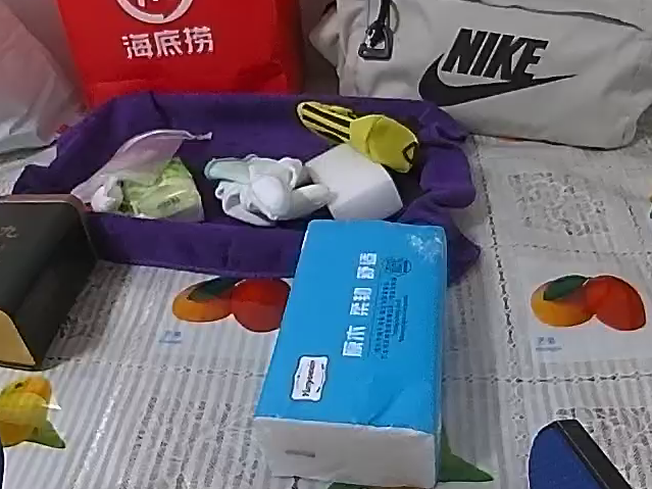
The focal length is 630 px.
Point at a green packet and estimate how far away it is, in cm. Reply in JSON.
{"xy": [163, 194], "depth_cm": 49.3}
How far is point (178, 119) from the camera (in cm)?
62.5
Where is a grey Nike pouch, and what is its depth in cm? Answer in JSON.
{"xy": [510, 49], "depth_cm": 50.8}
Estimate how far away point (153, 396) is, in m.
0.38
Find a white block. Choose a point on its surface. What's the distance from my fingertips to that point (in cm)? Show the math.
Where the fingertips would meet: at (272, 415), depth ≈ 12.9 cm
White block: at (352, 182), depth ≈ 45.1 cm
Forward = object depth - fingertip depth = 45.1 - 12.9 = 32.2 cm
Right of the fingertips ≈ 6.1 cm
Down from the fingertips ≈ -8.0 cm
Straight-line distance = √(forward² + right² + down²) = √(32.2² + 6.1² + (-8.0)²) = 33.7 cm
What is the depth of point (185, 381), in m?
0.39
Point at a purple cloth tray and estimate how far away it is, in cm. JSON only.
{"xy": [245, 248], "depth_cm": 43.9}
